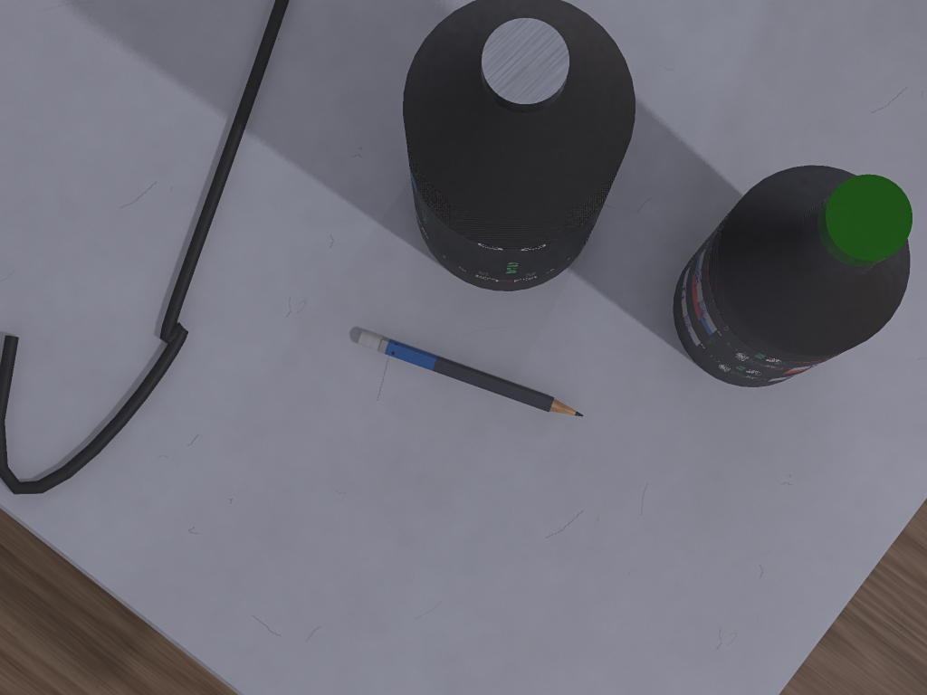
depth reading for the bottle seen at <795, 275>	819 mm
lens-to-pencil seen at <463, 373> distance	1040 mm
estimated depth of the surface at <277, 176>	1055 mm
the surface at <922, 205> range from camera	1055 mm
